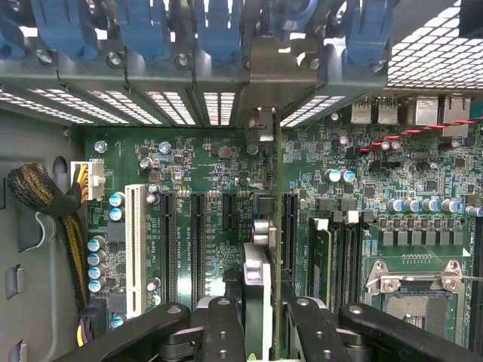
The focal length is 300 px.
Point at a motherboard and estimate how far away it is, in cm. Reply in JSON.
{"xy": [393, 199], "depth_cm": 20.8}
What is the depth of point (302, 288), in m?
0.207
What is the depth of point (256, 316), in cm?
12.4
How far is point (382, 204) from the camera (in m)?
0.209
